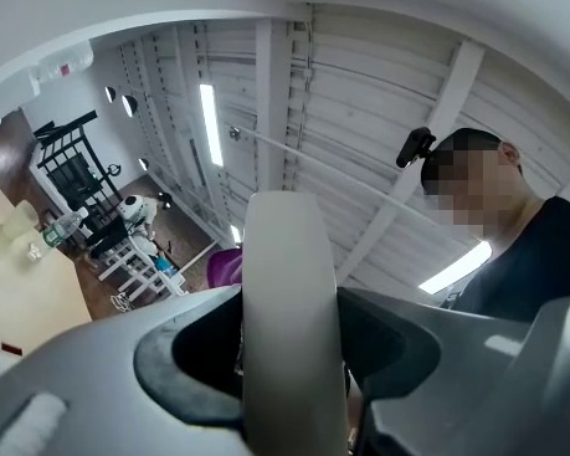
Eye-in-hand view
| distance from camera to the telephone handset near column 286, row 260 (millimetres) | 111 |
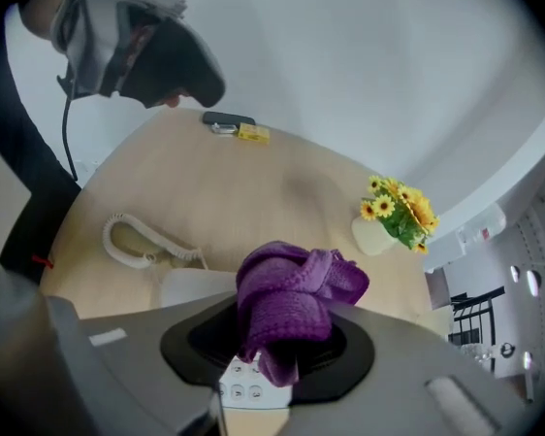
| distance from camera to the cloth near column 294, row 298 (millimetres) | 67 |
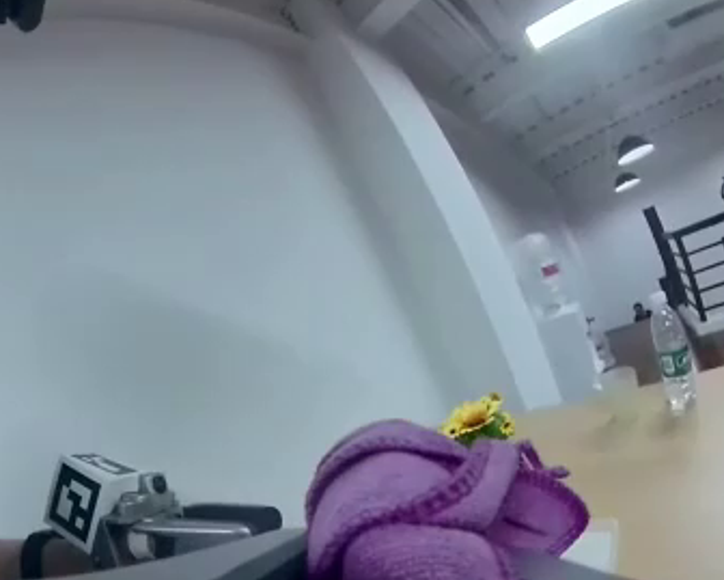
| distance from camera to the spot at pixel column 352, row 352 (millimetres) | 1011 |
